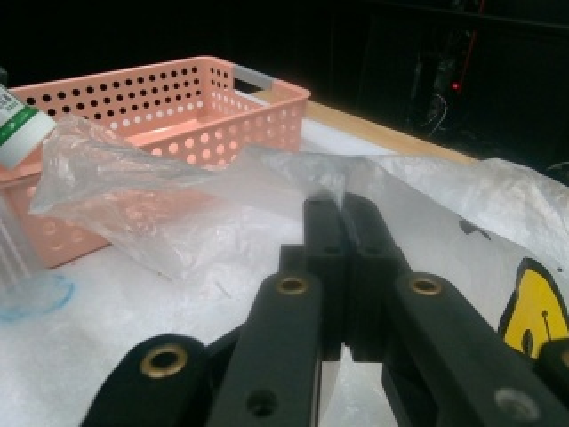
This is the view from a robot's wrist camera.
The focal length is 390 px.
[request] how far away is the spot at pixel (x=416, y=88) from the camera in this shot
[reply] 73.4 inches.
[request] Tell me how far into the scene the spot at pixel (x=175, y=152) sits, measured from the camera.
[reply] 13.0 inches.
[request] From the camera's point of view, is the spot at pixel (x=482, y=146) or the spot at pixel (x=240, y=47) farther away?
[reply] The spot at pixel (x=482, y=146).
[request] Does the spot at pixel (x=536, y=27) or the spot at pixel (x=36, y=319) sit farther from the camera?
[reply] The spot at pixel (x=536, y=27).
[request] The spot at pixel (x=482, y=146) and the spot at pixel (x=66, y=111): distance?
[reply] 73.1 inches.
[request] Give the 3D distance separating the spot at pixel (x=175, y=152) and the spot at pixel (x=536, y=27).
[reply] 37.7 inches.
